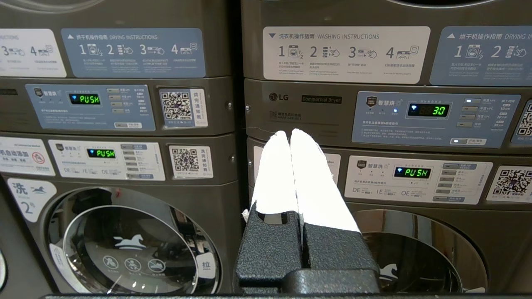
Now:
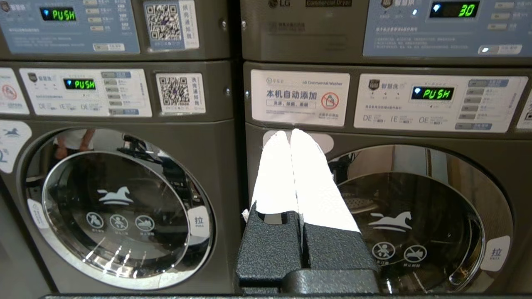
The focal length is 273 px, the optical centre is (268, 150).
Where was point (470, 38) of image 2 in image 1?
[442, 132]
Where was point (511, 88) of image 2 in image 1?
[479, 171]
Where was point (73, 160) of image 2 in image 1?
[93, 212]
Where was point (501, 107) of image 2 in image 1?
[472, 184]
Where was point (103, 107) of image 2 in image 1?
[122, 172]
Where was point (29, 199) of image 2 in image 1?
[51, 244]
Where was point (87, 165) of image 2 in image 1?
[105, 216]
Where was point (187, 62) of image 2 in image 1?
[197, 137]
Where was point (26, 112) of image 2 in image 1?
[53, 174]
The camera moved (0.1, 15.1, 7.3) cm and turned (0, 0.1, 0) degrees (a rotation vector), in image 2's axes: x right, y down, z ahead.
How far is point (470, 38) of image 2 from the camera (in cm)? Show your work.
Match in image 1: (442, 132)
Lens distortion: small
Without the rotation = (442, 132) rotated by (0, -0.1, 0) degrees = (441, 132)
Disparity in y = 132 - 38 = 94 px
Pixels from centre = 132 - 150 = -18 px
Depth = (focal length * move down - pixels from centre * move ahead) / disparity = (273 * 15.1 - (-18) * 7.3) / 94 = (4122.3 - (-131.4)) / 94 = 4253.7 / 94 = 45.3 cm
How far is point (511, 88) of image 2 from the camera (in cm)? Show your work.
Match in image 1: (479, 171)
Lens distortion: small
Without the rotation = (479, 171) rotated by (0, -0.1, 0) degrees = (478, 171)
Disparity in y = 171 - 88 = 83 px
Pixels from centre = 171 - 150 = 21 px
Depth = (focal length * move down - pixels from centre * move ahead) / disparity = (273 * 15.1 - 21 * 7.3) / 83 = (4122.3 - 153.3) / 83 = 3969 / 83 = 47.8 cm
